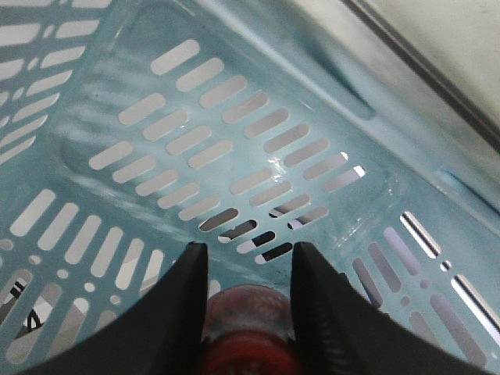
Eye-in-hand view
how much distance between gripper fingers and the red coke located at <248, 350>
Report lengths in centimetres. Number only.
3
